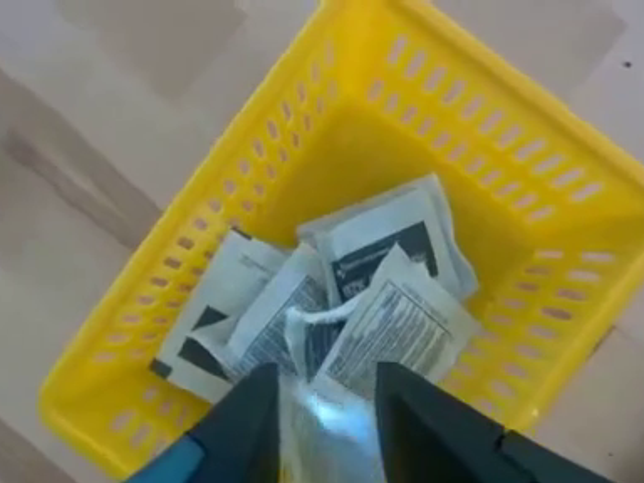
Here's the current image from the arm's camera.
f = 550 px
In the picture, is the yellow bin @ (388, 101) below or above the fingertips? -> In the picture, the yellow bin @ (388, 101) is above the fingertips.
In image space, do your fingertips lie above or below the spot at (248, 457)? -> The fingertips appear above the spot at (248, 457) in the shot.
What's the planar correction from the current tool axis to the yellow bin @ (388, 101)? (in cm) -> To center the yellow bin @ (388, 101) on the tool axis, the gripper moves 2.3 centimeters right and 5.3 centimeters up.
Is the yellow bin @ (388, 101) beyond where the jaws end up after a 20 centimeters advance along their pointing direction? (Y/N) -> N
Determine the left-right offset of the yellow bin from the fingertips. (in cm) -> To be in line with the yellow bin, the fingertips should slide 2.3 centimeters right.
